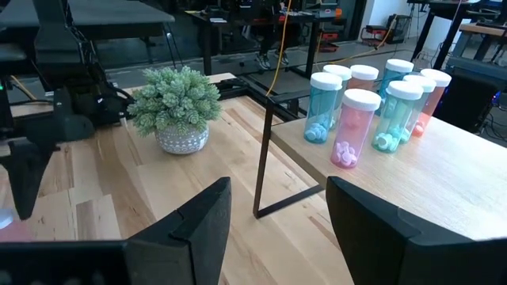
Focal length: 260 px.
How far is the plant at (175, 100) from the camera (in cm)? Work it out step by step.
Actual size ≈ 13.6 cm
Edges: (133, 103), (218, 97)
Apparent size = √((218 − 133)² + (103 − 97)²) = 85 px
Distance = focal length × actual size ÷ apparent size = 260 × 13.6 ÷ 85 = 41.6 cm
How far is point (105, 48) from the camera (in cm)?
315.1
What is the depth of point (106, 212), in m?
0.344
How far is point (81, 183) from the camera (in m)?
0.387
